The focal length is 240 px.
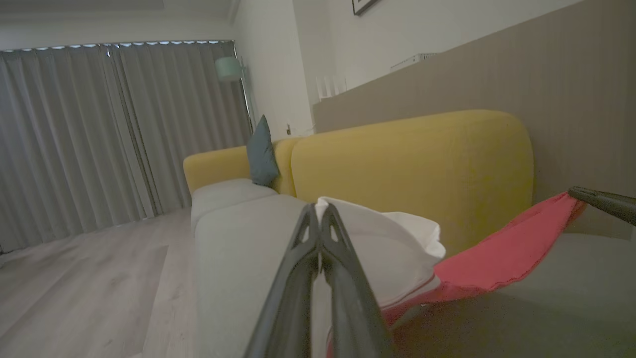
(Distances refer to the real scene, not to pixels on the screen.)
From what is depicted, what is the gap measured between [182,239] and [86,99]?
215.6 cm

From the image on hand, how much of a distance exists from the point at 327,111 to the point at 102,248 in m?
2.31

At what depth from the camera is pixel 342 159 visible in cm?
97.0

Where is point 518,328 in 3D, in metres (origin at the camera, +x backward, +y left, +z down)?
(-0.320, -0.276, 0.191)

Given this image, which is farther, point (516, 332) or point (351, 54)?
point (351, 54)

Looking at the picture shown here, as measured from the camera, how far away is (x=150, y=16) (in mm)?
2789

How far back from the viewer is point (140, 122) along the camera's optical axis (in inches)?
114.25

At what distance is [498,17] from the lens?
862 mm

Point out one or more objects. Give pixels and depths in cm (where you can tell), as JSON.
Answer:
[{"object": "wooden floor", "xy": [75, 288], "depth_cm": 143.1}, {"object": "yellow backrest", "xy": [412, 164], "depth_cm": 65.7}, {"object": "teal cushion", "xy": [261, 154], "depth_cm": 173.4}, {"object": "garment", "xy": [497, 253]}]

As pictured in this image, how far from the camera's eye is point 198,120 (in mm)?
3189

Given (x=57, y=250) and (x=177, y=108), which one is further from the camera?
(x=177, y=108)

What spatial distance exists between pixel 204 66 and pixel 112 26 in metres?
1.05

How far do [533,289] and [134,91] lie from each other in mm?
3799

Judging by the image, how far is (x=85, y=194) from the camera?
273.0 cm

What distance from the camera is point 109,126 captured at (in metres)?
2.75

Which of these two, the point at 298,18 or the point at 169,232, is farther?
the point at 169,232

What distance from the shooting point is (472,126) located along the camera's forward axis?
0.56m

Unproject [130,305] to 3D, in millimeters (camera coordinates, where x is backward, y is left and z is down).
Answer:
(-1177, 941, 582)
